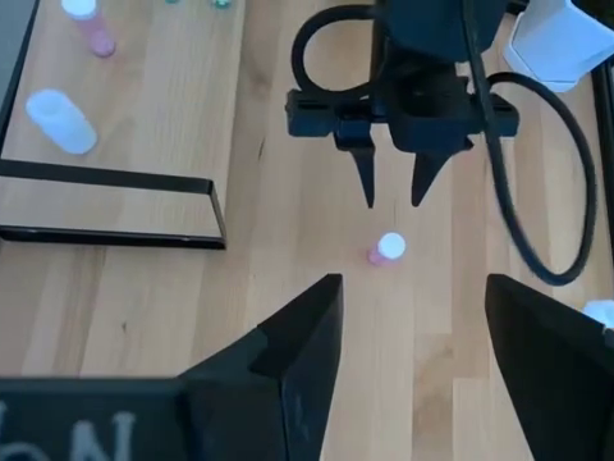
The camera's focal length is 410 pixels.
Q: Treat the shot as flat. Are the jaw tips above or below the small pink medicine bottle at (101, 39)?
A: below
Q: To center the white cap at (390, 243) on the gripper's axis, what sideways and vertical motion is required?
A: right: 1.2 centimetres, down: 11.1 centimetres
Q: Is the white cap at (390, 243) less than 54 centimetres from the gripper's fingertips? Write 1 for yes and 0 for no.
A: 1
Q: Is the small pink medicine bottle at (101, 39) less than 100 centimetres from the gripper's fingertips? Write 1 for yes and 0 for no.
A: 1
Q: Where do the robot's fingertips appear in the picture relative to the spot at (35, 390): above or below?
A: above
